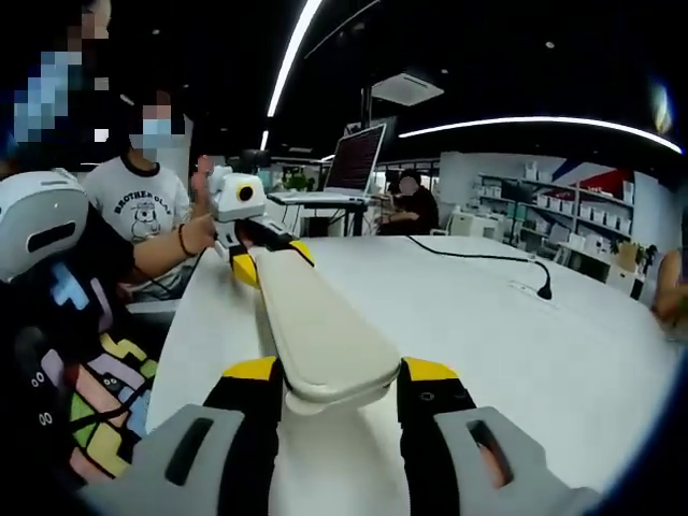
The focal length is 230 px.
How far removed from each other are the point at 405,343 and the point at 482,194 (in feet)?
17.81

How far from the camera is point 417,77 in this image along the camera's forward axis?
2.12m

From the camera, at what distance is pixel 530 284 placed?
0.39 metres

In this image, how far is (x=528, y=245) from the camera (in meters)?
3.32

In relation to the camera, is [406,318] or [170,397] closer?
[170,397]

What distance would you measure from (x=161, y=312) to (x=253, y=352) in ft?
1.00

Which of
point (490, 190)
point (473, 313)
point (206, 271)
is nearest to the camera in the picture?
point (473, 313)

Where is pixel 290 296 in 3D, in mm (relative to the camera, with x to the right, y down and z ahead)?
(-37, 28, 161)

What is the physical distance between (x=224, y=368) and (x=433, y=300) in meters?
0.28

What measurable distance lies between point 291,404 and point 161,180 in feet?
2.60

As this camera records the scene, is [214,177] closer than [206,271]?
Yes

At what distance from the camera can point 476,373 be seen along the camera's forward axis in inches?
6.40

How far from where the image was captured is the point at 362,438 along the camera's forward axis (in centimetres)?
11.0

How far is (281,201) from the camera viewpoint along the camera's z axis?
0.56 meters

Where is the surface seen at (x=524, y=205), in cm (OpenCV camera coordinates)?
(294.7, -84.2, 270.9)

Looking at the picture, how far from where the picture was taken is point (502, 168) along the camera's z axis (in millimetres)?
3806

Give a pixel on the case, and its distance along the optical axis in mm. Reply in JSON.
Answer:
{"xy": [316, 328], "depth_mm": 124}

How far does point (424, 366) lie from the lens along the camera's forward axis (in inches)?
3.62
